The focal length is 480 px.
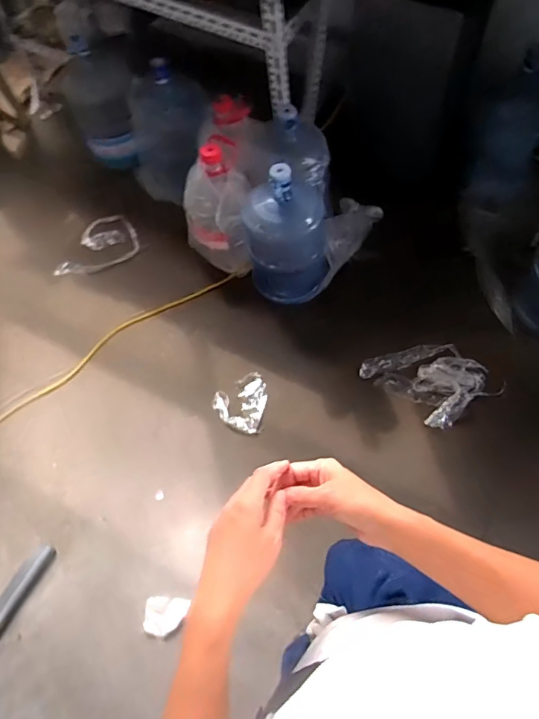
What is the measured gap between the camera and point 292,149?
1.539 metres

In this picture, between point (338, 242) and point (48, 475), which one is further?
point (338, 242)

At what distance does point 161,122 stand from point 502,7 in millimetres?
1101

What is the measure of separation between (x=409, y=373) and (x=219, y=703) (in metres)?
1.310

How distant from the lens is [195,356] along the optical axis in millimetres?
1618

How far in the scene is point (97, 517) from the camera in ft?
4.654

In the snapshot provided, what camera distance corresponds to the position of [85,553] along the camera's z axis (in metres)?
1.376

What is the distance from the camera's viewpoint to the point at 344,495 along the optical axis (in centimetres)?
42.3

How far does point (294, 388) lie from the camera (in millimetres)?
1574

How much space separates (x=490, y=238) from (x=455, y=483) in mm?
933

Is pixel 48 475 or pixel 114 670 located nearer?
pixel 114 670

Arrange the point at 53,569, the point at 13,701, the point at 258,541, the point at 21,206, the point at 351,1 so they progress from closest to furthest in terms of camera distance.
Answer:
the point at 258,541, the point at 13,701, the point at 53,569, the point at 351,1, the point at 21,206

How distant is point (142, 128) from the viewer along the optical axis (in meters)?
1.739

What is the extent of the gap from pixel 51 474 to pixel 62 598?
1.181 ft

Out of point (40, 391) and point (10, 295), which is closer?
point (40, 391)

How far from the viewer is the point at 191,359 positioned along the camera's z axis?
1.608 m

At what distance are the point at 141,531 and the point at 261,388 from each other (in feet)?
1.857

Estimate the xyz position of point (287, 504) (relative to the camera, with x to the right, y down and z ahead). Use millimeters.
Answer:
(17, 135, 438)

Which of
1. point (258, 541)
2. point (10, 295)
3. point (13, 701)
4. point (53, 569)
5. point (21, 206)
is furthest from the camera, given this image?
point (21, 206)

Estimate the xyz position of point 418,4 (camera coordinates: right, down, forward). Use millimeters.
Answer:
(434, -1025, 1427)

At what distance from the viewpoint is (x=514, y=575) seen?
15.04 inches

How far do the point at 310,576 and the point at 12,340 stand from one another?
1299 mm

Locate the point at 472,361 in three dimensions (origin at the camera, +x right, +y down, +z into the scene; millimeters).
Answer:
(654, 8, 1517)
